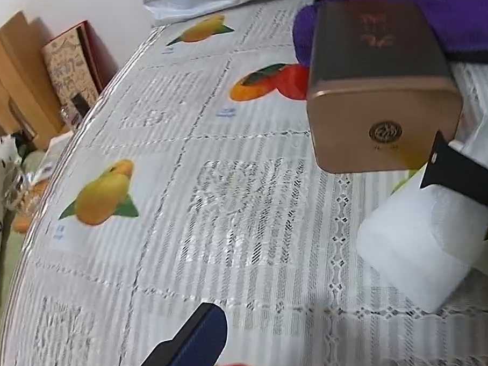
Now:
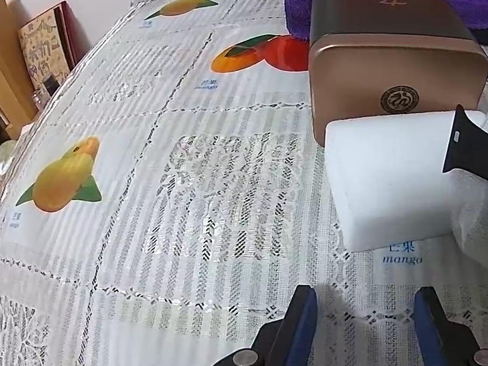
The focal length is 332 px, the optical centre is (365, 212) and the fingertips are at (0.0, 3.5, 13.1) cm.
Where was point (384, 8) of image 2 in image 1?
[371, 50]
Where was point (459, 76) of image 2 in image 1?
[437, 108]
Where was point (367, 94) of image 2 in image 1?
[357, 130]
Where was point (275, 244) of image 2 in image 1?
[284, 253]
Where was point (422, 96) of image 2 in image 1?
[404, 128]
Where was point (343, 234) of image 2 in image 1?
[339, 245]
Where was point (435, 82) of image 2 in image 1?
[416, 115]
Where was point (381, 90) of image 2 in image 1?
[368, 125]
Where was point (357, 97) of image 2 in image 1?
[348, 133]
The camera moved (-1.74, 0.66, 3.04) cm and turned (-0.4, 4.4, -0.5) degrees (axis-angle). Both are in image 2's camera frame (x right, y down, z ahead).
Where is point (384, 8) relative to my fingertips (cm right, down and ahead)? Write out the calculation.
In image 1: (371, 50)
Lens distortion: too large to triangulate
Estimated depth ~ 13.8 cm
Right of the camera ~ 0.9 cm
Down from the camera ~ -9.8 cm
Offset = (right, down, depth) - fingertips = (0.9, -9.8, 13.8) - (0.0, 3.5, 13.1) = (0.9, -13.3, 0.7) cm
Between the fingers? no
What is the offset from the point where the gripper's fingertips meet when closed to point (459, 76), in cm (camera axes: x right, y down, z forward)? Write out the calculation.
In image 1: (437, 108)
Lens distortion: too large to triangulate
Estimated depth ~ 13.9 cm
Right of the camera ~ 4.3 cm
Down from the camera ~ -6.3 cm
Offset = (right, down, depth) - fingertips = (4.3, -6.3, 13.9) - (0.0, 3.5, 13.1) = (4.3, -9.8, 0.8) cm
Between the fingers? no
